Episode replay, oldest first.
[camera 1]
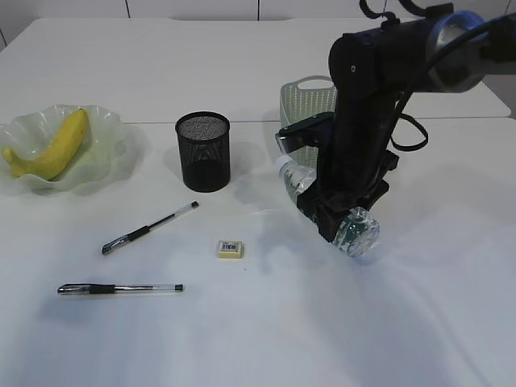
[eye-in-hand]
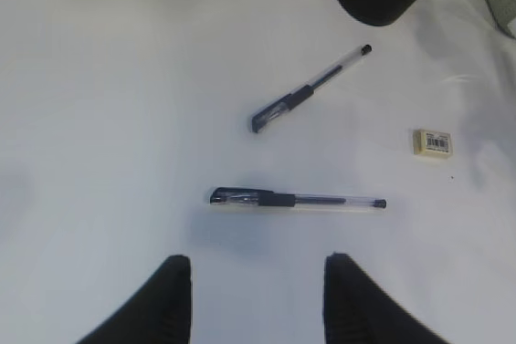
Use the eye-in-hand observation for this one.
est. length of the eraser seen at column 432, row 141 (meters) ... 0.035
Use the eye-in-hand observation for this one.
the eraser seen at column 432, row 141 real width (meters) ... 0.024
